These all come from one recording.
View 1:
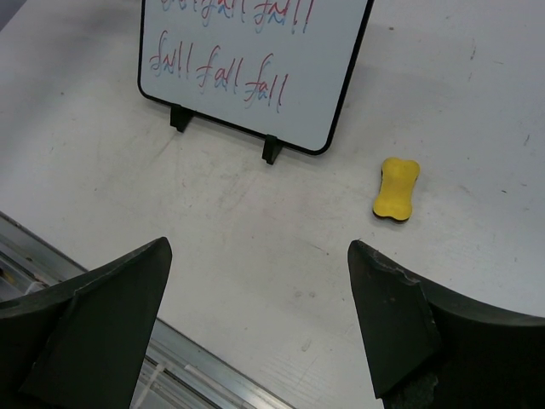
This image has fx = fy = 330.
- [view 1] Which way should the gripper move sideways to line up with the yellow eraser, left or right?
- right
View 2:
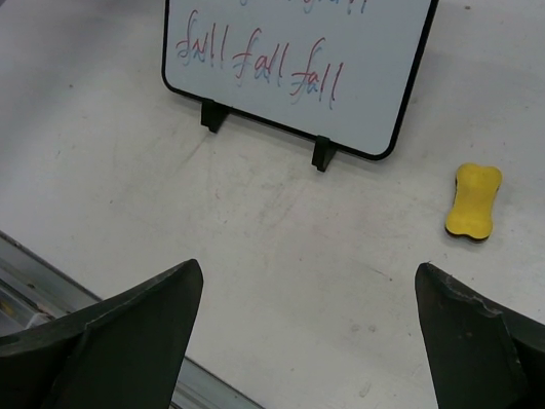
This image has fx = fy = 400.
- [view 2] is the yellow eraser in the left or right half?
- right
